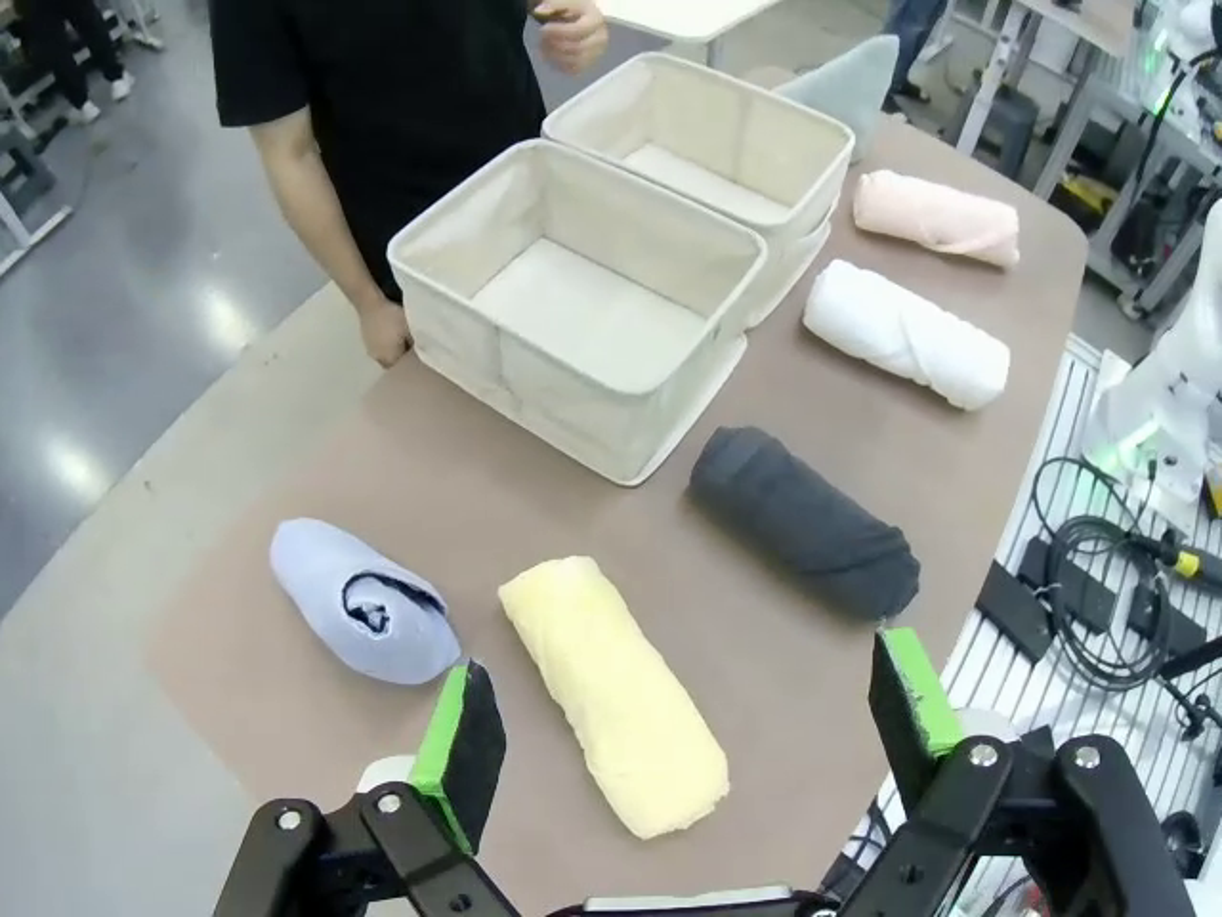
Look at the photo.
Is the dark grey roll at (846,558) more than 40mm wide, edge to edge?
Yes
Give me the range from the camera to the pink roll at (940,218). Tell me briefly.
About 723mm from the camera.
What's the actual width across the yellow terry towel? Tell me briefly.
Somewhere near 80mm.
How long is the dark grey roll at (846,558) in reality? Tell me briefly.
close to 210mm
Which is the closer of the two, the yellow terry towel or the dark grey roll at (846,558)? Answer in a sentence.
I'd say the yellow terry towel.
